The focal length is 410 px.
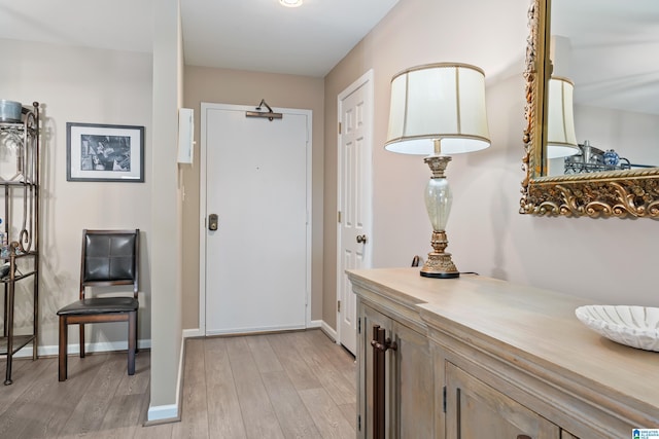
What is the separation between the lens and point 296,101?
388cm

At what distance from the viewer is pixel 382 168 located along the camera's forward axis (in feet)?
8.77

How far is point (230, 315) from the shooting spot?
3711mm

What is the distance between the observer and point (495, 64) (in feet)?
5.33

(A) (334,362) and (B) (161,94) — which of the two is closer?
(B) (161,94)

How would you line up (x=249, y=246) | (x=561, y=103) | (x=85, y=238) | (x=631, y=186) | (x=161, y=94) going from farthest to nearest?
(x=249, y=246)
(x=85, y=238)
(x=161, y=94)
(x=561, y=103)
(x=631, y=186)

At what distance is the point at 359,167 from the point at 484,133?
1.69 metres

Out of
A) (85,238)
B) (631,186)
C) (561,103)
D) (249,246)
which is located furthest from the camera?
(249,246)

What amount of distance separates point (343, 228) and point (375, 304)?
6.50 feet

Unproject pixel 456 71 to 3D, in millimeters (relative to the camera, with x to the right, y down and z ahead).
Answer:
(426, -496, 1359)

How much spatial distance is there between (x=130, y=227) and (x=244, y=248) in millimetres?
965

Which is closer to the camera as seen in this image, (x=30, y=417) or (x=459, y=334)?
(x=459, y=334)

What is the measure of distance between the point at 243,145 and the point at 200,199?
2.07 ft

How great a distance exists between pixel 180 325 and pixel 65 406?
34.8 inches

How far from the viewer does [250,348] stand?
336 centimetres

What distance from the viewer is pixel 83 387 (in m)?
2.60

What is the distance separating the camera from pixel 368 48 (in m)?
2.93

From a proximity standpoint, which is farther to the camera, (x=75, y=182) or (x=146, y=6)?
(x=75, y=182)

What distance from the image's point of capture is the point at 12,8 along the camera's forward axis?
103 inches

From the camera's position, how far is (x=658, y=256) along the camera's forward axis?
1.03 metres

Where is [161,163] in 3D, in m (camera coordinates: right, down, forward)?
(-0.89, -0.29, 2.14)

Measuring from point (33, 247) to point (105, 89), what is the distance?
1.36 meters

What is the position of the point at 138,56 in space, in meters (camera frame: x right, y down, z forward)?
(-1.58, -1.36, 3.37)
